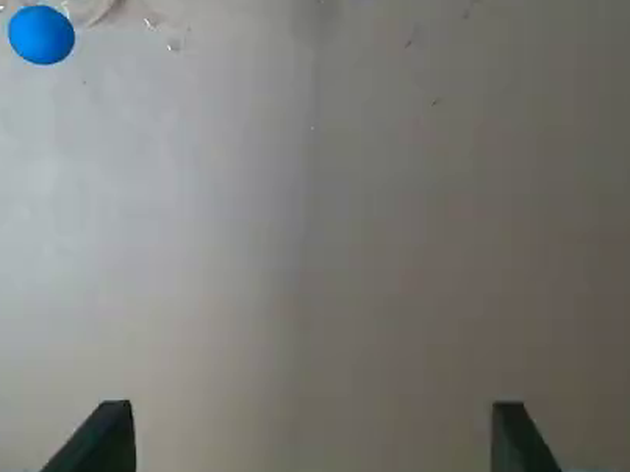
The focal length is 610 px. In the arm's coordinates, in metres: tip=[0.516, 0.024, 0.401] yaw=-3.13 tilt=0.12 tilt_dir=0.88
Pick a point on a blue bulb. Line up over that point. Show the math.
Blue bulb: pixel (41, 33)
Spot straight below the gripper: (376, 166)
Error right in the image ≈ -0.179 m
Error up in the image ≈ 0.106 m
Image right, in the arm's axes = (cos(yaw), sin(yaw)) = (cos(-3.13), sin(-3.13)) = (-1.000, -0.012)
Image up, in the arm's axes = (-sin(yaw), cos(yaw)) = (0.012, -1.000)
Move = error right × image right + error up × image up = -0.179 × (-1.000, -0.012) + 0.106 × (0.012, -1.000) = (0.180, -0.104) m
New position = tip + move = (0.516, 0.024) + (0.180, -0.104) = (0.696, -0.080) m
Distance to move = √(0.180² + (-0.104)²) = 0.208 m
Already lined up (within 0.02 m)? 0.208 ≥ 0.02, so no
